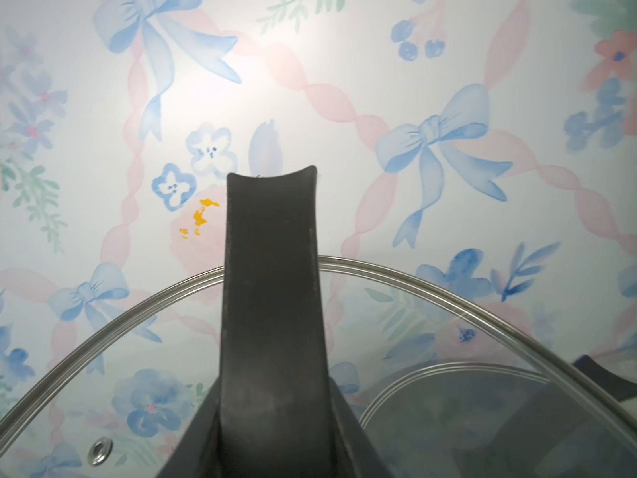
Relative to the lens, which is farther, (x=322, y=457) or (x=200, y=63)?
(x=200, y=63)

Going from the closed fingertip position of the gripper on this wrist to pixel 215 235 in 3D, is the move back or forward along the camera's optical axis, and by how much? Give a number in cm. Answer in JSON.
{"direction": "forward", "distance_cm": 29.5}

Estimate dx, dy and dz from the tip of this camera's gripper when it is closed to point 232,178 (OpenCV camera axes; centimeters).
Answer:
(-2.4, -7.5, 1.7)

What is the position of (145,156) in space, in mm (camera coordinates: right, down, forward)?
(-246, -109, 347)

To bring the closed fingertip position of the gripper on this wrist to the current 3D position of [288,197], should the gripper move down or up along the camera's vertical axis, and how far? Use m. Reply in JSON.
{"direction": "up", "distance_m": 0.067}

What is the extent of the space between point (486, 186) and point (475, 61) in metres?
0.16

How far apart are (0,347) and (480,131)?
814 mm

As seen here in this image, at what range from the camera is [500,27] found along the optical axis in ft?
1.24

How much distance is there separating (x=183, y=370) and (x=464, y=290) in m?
0.49

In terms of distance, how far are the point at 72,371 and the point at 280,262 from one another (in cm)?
15.4

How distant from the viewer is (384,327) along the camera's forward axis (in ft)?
1.53

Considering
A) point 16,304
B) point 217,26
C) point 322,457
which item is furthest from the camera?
point 16,304

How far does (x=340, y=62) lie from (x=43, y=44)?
38.7cm

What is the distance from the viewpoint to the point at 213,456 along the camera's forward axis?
67 mm

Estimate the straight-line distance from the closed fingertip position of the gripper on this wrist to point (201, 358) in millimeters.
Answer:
412

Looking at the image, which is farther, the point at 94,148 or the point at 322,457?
the point at 94,148

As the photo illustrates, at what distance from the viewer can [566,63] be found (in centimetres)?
40.2

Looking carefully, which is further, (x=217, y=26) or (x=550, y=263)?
(x=550, y=263)

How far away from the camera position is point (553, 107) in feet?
1.36

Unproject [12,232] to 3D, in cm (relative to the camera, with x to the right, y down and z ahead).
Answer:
(-45.8, -1.0, 33.6)

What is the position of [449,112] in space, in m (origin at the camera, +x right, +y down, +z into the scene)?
(0.174, -0.161, 0.397)

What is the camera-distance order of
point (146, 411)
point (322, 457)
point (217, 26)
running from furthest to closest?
1. point (146, 411)
2. point (217, 26)
3. point (322, 457)

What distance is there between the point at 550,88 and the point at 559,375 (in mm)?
390

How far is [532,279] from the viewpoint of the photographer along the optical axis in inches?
18.95

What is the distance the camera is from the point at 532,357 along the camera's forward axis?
177mm

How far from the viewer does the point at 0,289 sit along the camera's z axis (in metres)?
0.35

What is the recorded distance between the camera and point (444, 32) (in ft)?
1.22
